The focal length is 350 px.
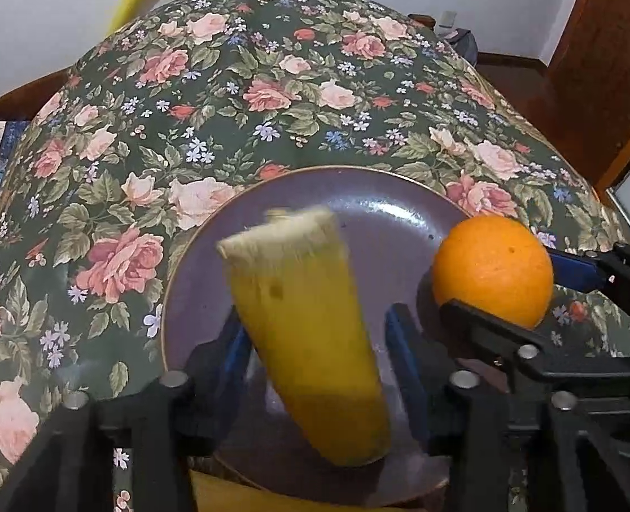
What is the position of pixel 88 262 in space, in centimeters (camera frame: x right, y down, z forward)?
(-14.9, 0.8, 19.3)

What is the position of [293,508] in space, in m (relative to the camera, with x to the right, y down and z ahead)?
(-0.009, 0.100, 0.110)

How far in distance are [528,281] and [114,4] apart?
1.396m

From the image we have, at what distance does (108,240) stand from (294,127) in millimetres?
183

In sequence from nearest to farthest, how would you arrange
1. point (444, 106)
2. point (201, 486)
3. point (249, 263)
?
point (249, 263), point (201, 486), point (444, 106)

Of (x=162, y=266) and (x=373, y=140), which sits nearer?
(x=162, y=266)

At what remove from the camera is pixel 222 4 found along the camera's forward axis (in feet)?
1.186

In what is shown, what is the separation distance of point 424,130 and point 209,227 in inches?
8.07

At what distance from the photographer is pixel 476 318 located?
0.420ft

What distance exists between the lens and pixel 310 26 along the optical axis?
0.381 metres

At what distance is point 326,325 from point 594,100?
7.241ft

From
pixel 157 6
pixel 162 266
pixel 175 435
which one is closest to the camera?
pixel 175 435

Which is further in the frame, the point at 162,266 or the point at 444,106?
the point at 444,106

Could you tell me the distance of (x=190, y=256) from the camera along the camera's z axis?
0.185 m

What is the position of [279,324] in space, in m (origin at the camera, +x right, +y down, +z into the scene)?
(-0.009, 0.018, 0.090)

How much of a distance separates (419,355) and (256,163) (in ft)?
0.717

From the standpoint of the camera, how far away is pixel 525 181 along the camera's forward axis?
261 millimetres

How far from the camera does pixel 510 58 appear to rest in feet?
5.233

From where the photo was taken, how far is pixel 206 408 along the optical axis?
0.072m

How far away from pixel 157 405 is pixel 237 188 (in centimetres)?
20.3

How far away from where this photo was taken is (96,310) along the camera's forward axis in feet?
0.570

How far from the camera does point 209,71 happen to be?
1.050 ft

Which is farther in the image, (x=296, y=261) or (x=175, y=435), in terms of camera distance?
(x=296, y=261)
